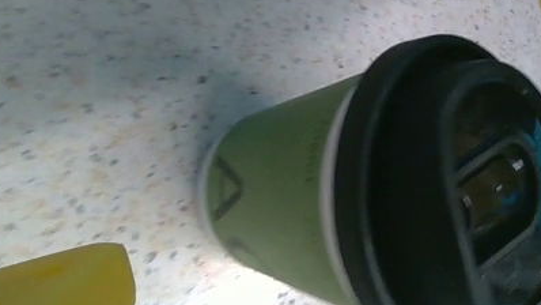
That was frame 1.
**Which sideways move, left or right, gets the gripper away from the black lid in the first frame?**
left

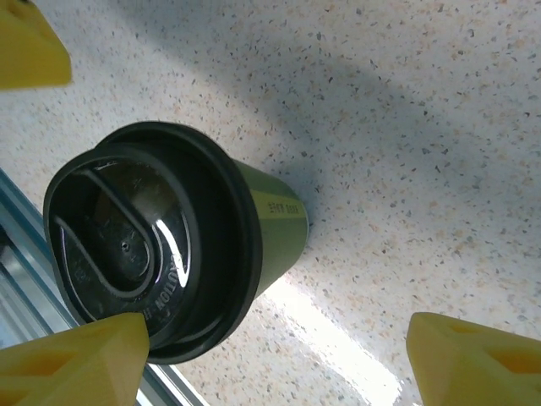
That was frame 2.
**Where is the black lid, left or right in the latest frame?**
left

